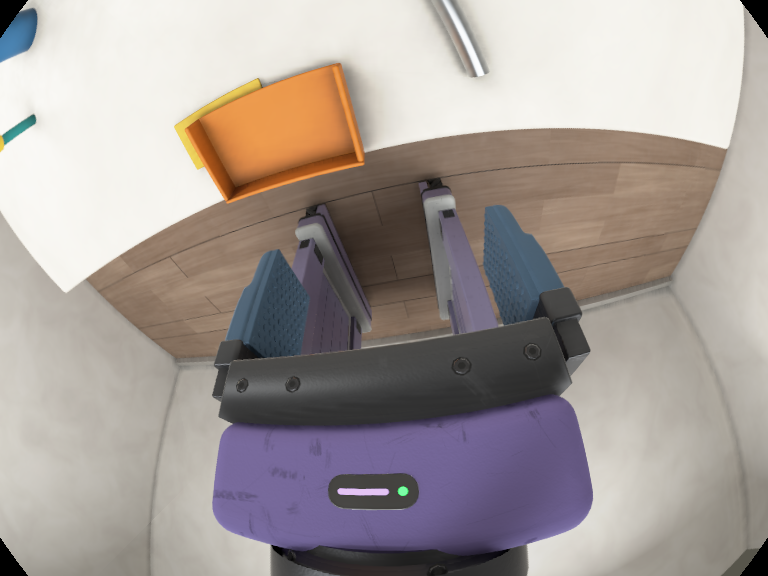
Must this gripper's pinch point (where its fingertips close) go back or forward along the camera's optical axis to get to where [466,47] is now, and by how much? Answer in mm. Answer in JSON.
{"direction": "forward", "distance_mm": 23}

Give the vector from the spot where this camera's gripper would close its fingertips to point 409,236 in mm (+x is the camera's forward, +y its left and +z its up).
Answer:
(1099, -114, 218)

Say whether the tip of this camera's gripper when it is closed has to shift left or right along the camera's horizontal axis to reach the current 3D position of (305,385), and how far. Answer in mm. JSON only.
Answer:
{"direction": "left", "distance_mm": 21}

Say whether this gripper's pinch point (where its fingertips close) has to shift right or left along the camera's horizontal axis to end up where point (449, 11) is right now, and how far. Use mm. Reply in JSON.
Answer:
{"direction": "right", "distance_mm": 49}

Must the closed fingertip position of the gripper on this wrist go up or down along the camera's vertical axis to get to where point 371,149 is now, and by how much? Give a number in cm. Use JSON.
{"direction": "up", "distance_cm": 12.0}

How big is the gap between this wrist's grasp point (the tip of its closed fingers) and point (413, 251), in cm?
118.7

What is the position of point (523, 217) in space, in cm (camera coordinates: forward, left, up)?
(114.7, -65.1, 32.9)

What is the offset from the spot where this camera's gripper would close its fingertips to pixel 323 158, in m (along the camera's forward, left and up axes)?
(0.114, 0.060, 0.111)

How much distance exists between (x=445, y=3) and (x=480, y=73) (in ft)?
0.222

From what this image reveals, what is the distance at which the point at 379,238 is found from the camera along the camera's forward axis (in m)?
1.234

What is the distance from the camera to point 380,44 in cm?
16.7

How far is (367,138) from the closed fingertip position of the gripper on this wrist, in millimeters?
165

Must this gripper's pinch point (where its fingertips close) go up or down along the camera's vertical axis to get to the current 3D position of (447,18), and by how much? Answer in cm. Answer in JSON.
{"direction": "up", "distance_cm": 19.4}

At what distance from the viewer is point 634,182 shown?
93.2 cm

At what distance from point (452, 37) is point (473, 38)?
17 mm

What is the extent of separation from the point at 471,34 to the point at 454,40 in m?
0.015

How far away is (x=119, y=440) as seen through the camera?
126.4 cm

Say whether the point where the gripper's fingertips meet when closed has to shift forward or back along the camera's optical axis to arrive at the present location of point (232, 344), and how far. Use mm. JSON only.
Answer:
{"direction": "back", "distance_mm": 42}

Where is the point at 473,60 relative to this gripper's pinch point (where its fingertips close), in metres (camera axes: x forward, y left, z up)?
(0.031, -0.072, 0.169)

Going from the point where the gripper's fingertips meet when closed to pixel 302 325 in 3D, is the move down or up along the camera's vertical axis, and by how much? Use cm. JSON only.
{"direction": "down", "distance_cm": 3.4}
